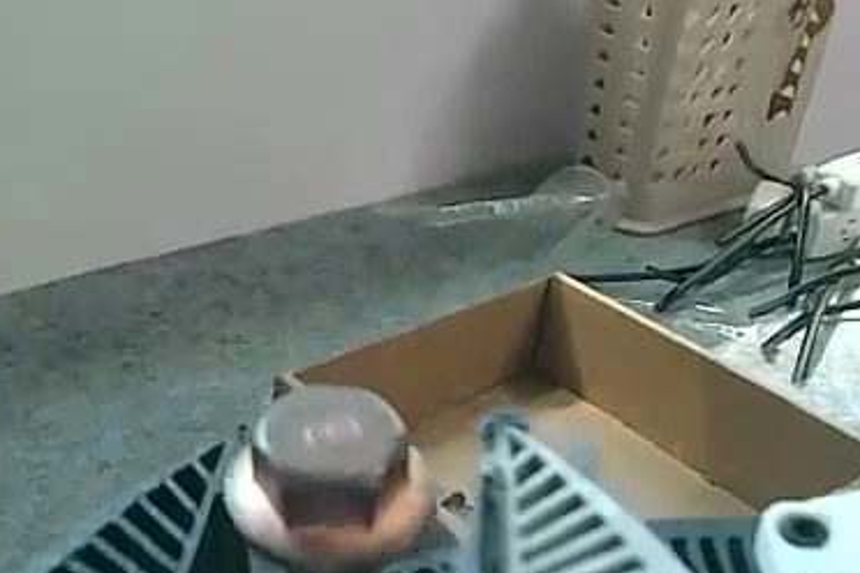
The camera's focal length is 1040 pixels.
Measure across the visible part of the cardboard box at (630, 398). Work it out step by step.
True size ≈ 18.3 cm
Edges: (315, 366), (823, 418)
Size in the image = √((823 − 315)² + (418 − 366)²) = 511 px
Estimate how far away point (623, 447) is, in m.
0.434
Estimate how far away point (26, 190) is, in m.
0.520
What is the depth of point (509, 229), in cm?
62.2
